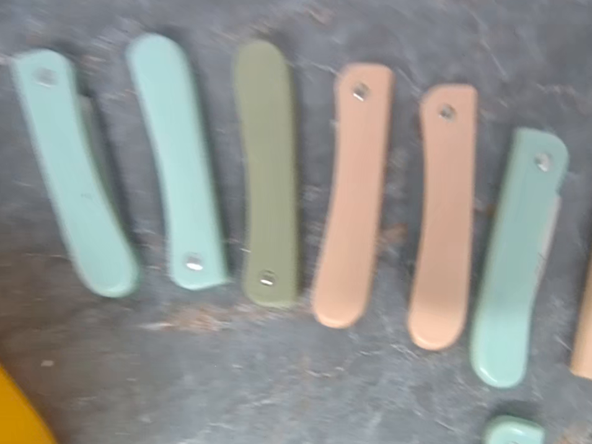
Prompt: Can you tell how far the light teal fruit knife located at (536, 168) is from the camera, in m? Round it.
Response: The light teal fruit knife located at (536, 168) sits about 0.17 m away.

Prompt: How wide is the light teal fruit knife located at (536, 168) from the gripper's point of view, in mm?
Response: I'd put it at 24 mm.

